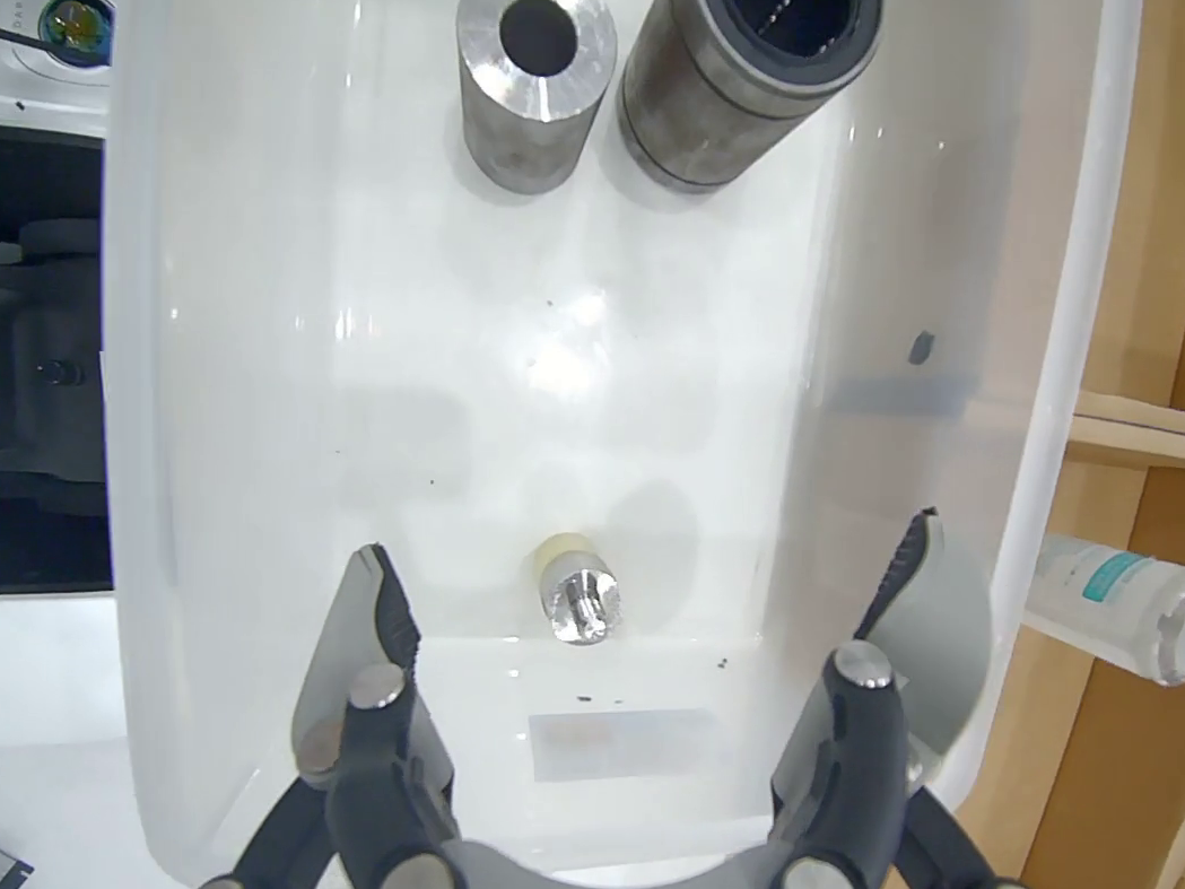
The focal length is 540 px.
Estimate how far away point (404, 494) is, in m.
0.18
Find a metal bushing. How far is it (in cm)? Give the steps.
Location: (532, 26)
Edges: (460, 73), (612, 73)
Apparent size = 612 - 460 = 152 px
Physical size ~ 3.6 cm
Distance = focal length * physical size / apparent size = 540 * 3.6 / 152 = 12.8 cm
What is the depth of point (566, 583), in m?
0.16
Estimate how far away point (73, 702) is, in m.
0.39
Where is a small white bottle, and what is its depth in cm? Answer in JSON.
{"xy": [1165, 622], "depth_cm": 16.1}
